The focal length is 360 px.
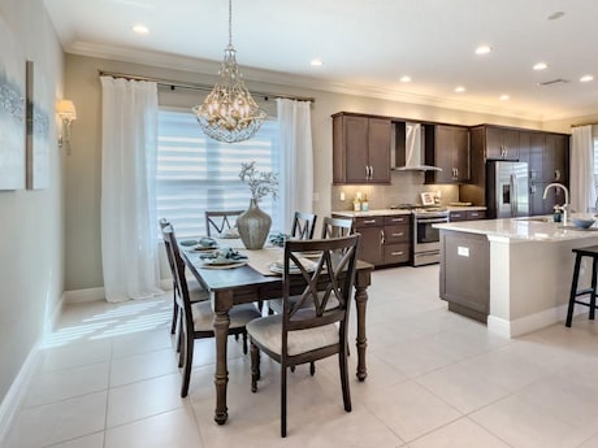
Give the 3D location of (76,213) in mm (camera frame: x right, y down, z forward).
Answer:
(-2447, -140, 4302)

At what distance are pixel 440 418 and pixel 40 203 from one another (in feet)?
10.8

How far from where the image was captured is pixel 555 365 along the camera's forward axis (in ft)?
8.34

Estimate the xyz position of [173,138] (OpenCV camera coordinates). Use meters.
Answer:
(-1.57, -1.11, 4.72)

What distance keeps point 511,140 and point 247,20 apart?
552 cm

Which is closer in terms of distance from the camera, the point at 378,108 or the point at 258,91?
the point at 258,91

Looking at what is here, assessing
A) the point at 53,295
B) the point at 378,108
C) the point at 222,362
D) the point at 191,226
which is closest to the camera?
the point at 222,362

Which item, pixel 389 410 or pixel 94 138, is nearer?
pixel 389 410

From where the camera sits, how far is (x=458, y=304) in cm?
361

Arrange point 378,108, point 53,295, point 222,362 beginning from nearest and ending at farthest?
point 222,362 < point 53,295 < point 378,108

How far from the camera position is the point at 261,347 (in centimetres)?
214

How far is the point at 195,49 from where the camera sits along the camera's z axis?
4.28 m

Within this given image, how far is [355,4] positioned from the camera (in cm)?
302

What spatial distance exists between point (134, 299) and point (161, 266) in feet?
1.57

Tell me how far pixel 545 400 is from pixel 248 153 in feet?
13.7

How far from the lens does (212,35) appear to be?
384 centimetres

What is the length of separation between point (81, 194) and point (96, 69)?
1425mm

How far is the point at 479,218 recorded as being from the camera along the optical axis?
6328 millimetres

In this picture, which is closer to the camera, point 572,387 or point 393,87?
point 572,387

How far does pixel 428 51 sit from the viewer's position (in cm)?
406

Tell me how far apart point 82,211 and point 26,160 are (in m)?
1.87

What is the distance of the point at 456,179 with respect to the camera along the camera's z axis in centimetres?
647

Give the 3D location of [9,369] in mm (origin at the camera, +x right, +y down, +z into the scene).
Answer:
(-1642, 820, 2331)
